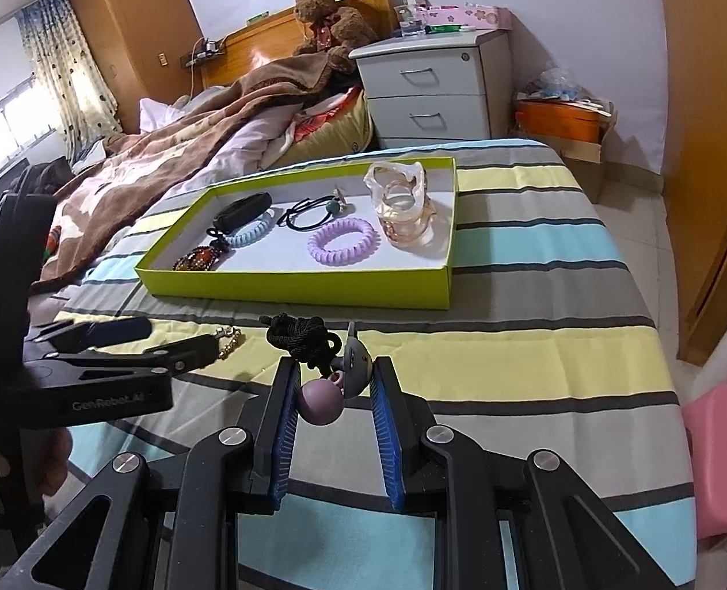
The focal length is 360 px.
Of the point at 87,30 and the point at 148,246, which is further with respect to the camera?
the point at 87,30

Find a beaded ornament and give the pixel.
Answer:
(320,403)

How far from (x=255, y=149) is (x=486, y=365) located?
0.825 meters

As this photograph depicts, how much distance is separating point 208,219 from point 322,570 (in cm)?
36.7

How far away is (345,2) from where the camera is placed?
0.955 meters

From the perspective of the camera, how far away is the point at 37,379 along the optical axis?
9.7cm

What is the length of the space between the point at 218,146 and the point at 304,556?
35.23 inches

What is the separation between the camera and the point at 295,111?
97.1 centimetres

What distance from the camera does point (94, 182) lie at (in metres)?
1.109

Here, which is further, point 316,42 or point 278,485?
point 316,42

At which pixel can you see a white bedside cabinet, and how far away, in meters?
[436,89], 0.864 meters

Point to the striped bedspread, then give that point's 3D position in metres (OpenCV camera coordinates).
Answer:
(536, 354), at (0.095, 0.033, 0.175)

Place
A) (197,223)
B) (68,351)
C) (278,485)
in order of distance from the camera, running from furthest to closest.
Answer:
(197,223) > (68,351) > (278,485)

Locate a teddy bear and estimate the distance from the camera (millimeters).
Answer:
(329, 15), 977 millimeters

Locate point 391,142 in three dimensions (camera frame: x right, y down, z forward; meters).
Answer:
(0.099, -0.494, 1.077)

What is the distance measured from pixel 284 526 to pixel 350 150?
41.55 inches

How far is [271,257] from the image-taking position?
0.293m

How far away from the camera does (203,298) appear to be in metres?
0.278

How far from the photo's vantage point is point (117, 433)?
0.190 metres

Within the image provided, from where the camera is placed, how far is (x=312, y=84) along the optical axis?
102.6 cm

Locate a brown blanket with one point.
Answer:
(197, 135)

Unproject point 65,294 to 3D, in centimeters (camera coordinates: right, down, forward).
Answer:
(-56.3, 0.7, 50.0)
